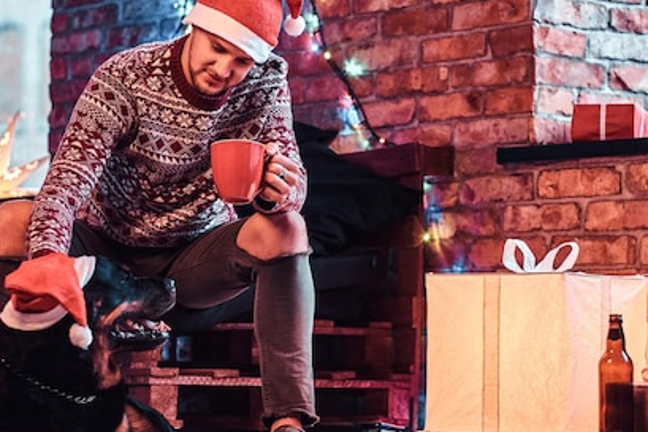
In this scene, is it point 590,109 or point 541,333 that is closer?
point 541,333

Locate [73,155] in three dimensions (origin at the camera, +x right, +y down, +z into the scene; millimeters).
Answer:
(-493, -118, 3497)

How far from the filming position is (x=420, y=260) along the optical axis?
179 inches

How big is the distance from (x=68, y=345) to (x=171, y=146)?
0.63 metres

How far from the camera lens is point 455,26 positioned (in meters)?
4.52

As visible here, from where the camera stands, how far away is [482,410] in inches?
137

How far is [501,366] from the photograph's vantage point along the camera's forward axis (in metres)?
3.46

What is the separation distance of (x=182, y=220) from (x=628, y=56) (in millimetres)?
1361

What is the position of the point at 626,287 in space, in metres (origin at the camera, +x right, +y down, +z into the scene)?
(0.60, 0.14, 3.50)

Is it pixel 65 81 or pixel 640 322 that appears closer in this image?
pixel 640 322

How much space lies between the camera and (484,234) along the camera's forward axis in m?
4.47

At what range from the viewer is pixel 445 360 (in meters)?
3.52

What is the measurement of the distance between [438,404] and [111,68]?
0.95m

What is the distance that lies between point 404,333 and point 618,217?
2.10 ft

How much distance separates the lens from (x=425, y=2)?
4.59 m

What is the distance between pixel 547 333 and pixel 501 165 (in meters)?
1.07

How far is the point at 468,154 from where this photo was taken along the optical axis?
14.7 feet

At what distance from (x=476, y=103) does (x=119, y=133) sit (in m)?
1.19

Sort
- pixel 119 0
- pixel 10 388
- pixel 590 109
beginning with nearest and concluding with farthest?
pixel 10 388
pixel 590 109
pixel 119 0

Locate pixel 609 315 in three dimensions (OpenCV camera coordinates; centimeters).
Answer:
(55, 19, 345)

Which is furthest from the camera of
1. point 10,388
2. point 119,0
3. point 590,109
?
point 119,0

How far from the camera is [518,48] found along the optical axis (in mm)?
4377

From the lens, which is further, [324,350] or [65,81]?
[65,81]
